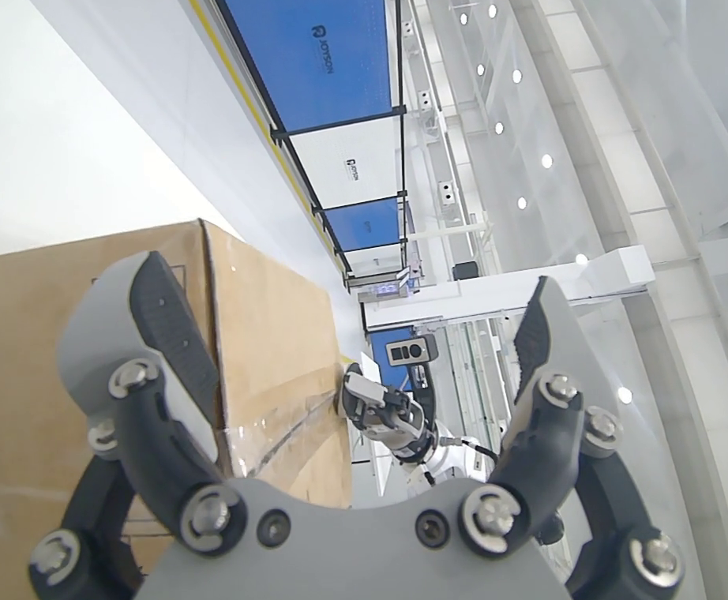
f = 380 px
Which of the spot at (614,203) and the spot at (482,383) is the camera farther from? The spot at (482,383).
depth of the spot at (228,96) Approximately 2.24m.
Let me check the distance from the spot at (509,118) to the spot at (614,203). Approximately 3.54m.
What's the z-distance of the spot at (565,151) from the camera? Approximately 8.84m.
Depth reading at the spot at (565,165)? Approximately 8.94m.
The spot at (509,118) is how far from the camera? Approximately 9.70m.
